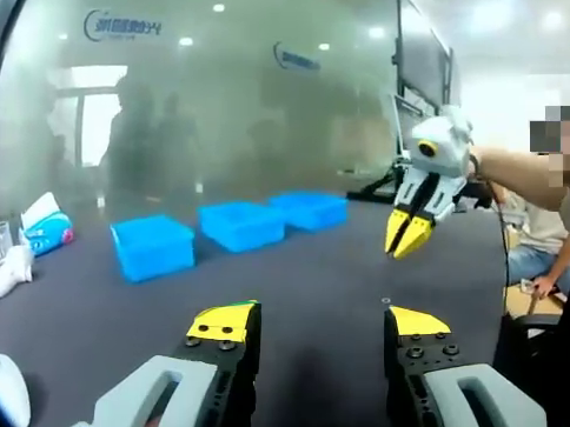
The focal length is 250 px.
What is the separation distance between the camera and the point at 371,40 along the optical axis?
1073 millimetres

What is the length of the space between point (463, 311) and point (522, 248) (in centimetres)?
99.0

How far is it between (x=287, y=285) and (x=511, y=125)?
292.7 cm

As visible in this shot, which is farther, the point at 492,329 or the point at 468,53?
the point at 468,53

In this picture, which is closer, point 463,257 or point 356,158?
point 463,257

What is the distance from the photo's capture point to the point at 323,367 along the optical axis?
0.552ft

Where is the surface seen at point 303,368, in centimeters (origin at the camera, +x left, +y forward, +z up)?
(-0.9, 16.8, -12.2)

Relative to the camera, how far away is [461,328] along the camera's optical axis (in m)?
0.178

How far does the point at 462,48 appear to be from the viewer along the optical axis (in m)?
1.780

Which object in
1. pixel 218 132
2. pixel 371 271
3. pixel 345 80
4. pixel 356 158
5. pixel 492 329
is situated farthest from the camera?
pixel 356 158

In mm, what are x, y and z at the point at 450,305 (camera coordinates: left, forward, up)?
(-179, 220, -106)

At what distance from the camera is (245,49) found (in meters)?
0.670

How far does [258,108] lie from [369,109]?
67.9 centimetres

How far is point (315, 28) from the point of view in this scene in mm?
822

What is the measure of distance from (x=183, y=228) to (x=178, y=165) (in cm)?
31.8

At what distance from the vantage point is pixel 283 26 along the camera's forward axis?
729 mm

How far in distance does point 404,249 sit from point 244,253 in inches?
10.01

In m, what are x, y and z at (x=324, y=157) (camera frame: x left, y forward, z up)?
(-0.159, 1.001, 0.233)

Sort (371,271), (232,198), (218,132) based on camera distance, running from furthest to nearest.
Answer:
(232,198) → (218,132) → (371,271)

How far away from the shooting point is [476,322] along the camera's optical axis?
178mm

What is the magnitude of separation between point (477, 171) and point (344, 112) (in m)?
0.856

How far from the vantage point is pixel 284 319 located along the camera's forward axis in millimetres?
236
